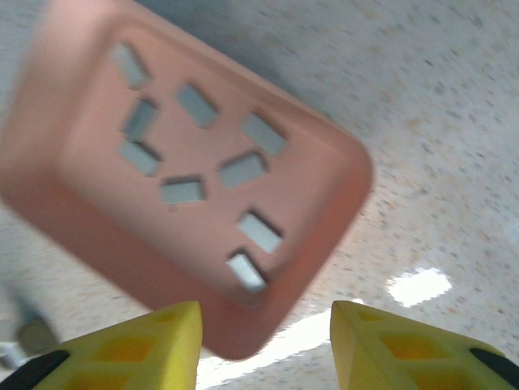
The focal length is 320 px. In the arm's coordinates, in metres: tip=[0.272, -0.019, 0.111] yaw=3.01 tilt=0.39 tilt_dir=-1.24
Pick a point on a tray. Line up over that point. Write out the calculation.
Tray: at (350, 175)
Going straight down, the gripper lands at: (294, 239)
Error right in the picture ≈ 0.031 m
Error up in the picture ≈ 0.037 m
Picture right, in the arm's axes = (cos(yaw), sin(yaw)) = (cos(3.01), sin(3.01)) = (-0.991, 0.131)
Picture up, in the arm's axes = (-sin(yaw), cos(yaw)) = (-0.131, -0.991)
Move = error right × picture right + error up × picture up = 0.031 × (-0.991, 0.131) + 0.037 × (-0.131, -0.991) = (-0.036, -0.033) m
Target = tip + move = (0.272, -0.019) + (-0.036, -0.033) = (0.236, -0.052) m
Distance to move = √((-0.036)² + (-0.033)²) = 0.049 m
Lined up already (within 0.02 m)? 0.049 ≥ 0.02, so no
